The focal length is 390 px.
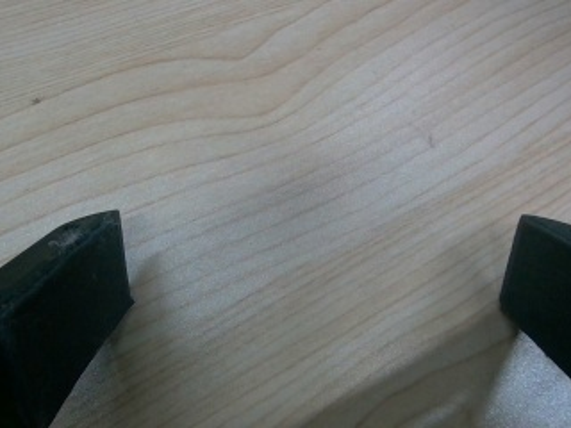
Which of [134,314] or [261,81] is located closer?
[134,314]

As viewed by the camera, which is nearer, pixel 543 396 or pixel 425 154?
pixel 543 396

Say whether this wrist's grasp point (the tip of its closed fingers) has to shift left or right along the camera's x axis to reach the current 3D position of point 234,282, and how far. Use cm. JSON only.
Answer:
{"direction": "left", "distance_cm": 2.0}

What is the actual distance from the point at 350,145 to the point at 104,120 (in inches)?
2.98

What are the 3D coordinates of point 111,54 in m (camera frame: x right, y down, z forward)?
(-0.059, -0.054, 0.130)

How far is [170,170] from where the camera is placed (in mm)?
111

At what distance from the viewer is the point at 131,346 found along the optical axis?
9.1 centimetres

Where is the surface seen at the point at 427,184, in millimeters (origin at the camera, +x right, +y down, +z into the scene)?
(40, -8, 111)

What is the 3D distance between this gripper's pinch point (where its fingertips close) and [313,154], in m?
0.025

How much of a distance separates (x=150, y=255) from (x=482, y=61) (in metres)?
0.124

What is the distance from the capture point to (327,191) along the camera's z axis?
10.9 centimetres

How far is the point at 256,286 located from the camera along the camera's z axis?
98mm

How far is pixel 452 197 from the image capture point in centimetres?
11.0

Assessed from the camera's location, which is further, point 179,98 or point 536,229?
point 179,98

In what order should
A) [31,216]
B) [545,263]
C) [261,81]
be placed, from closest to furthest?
[545,263] → [31,216] → [261,81]

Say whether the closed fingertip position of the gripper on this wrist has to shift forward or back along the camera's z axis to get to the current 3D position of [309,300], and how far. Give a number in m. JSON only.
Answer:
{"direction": "back", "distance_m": 0.017}

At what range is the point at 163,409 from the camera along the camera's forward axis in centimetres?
8.6

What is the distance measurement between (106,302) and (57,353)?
14mm

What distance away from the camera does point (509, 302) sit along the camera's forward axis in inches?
3.72

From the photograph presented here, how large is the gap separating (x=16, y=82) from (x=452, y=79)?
142 millimetres

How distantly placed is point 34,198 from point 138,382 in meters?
0.059

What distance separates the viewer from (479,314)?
9.7 centimetres

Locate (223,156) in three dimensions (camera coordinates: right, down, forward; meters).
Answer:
(-0.018, -0.017, 0.113)

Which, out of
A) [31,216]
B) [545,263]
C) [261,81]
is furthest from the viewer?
[261,81]

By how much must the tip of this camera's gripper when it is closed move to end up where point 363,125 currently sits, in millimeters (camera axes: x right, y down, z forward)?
(16, -35, 5)

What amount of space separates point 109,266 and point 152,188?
0.036m

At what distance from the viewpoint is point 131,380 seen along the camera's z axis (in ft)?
0.289
